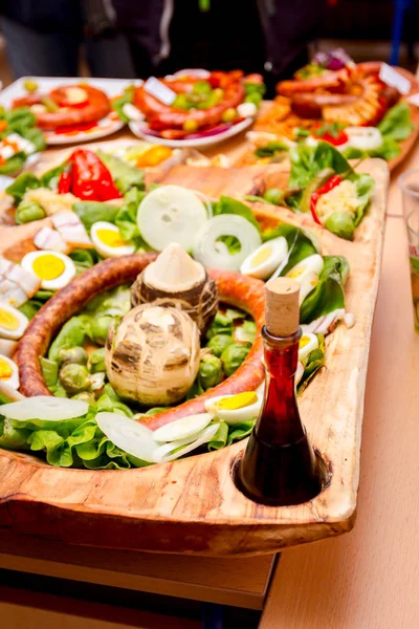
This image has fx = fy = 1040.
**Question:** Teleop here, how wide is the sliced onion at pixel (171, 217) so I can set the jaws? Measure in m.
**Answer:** 0.085

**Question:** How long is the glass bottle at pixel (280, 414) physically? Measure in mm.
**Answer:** 191

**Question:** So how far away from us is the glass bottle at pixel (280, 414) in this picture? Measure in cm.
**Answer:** 87.3

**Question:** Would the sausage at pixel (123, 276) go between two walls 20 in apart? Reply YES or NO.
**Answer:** YES

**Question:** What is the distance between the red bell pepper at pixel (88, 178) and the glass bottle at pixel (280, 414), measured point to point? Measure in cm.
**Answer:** 61.0

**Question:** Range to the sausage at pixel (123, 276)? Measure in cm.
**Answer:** 122.0

